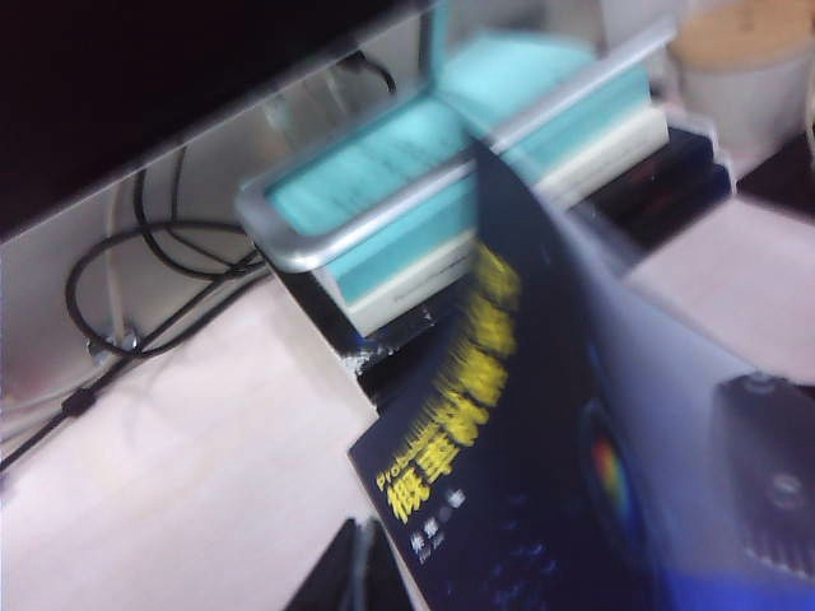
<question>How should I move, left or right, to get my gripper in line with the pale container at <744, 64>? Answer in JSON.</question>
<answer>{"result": "right"}</answer>
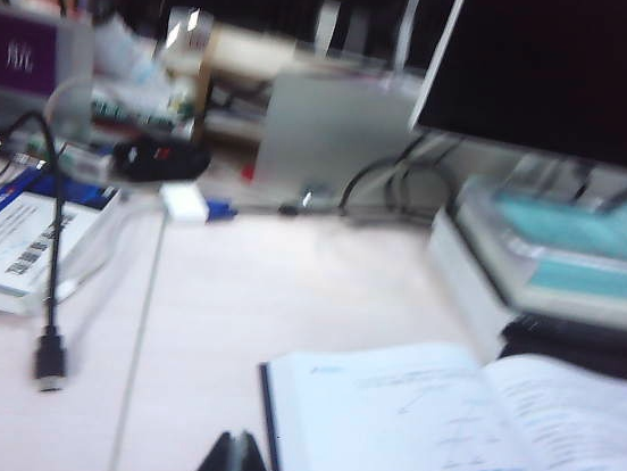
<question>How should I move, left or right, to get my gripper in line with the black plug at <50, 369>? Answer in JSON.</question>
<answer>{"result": "left"}</answer>
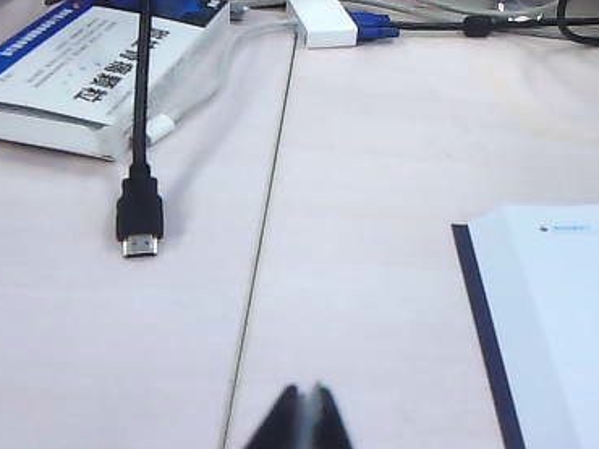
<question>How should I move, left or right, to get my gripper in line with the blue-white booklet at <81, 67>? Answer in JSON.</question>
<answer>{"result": "left"}</answer>
